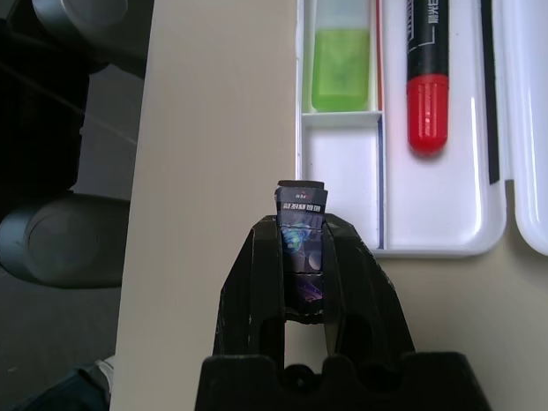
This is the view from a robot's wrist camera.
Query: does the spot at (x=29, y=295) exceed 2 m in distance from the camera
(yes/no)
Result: No.
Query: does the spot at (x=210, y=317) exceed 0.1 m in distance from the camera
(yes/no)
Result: Yes.
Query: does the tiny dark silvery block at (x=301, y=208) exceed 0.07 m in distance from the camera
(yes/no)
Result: Yes.
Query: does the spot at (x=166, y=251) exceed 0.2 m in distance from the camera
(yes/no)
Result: No.
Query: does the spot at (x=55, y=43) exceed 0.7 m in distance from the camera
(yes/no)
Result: No.
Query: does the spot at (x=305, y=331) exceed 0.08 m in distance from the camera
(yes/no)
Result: Yes.
